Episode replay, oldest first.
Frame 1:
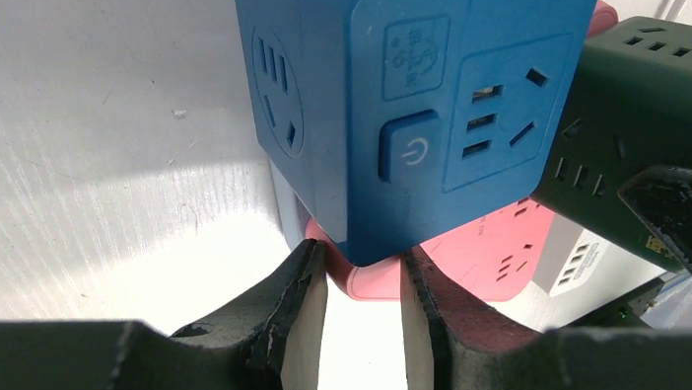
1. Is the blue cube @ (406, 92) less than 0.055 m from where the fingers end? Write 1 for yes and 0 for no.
0
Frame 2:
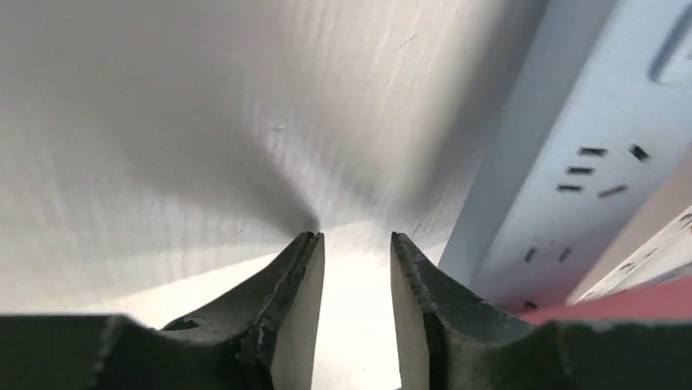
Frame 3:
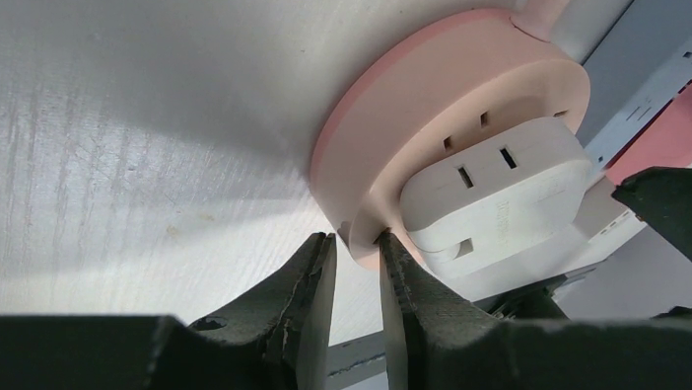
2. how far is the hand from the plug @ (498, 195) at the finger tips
0.052 m
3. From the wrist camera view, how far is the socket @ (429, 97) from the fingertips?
0.057 m
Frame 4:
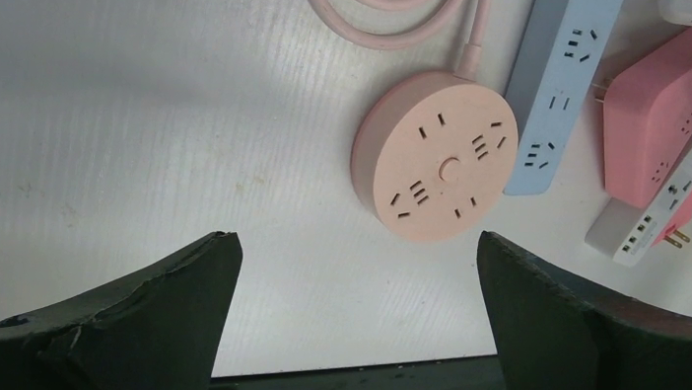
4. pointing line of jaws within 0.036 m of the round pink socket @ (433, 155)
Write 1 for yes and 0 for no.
0
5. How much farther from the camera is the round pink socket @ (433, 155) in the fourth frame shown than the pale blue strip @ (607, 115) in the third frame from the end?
0.141 m
